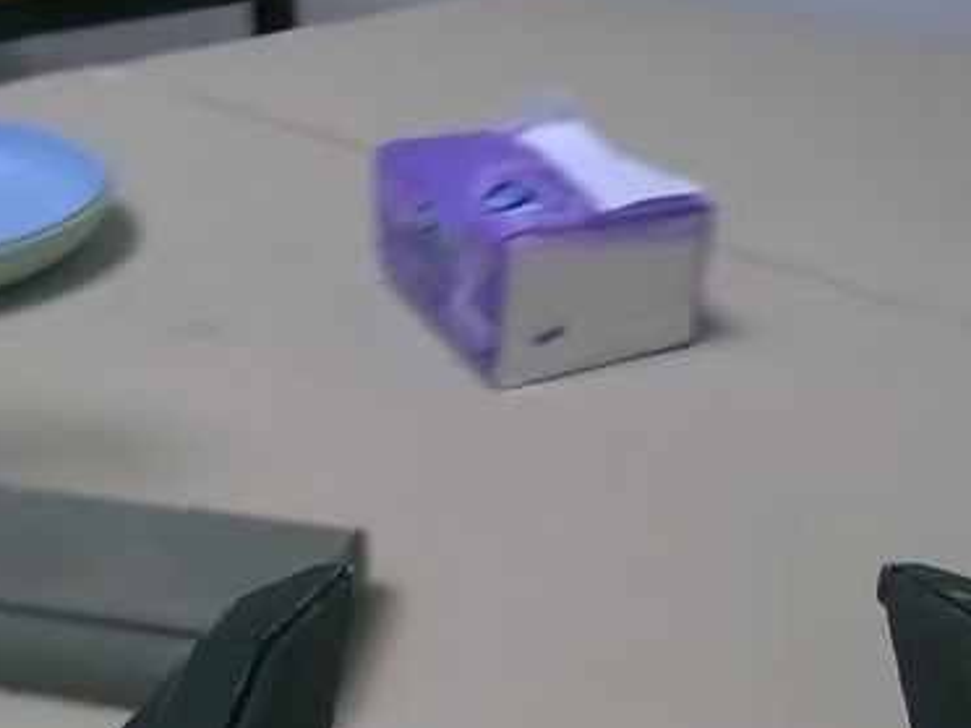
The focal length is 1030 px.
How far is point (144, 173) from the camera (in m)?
0.590
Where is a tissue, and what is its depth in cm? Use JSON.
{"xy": [554, 254], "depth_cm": 37.5}
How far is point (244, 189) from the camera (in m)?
0.575
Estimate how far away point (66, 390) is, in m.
0.383
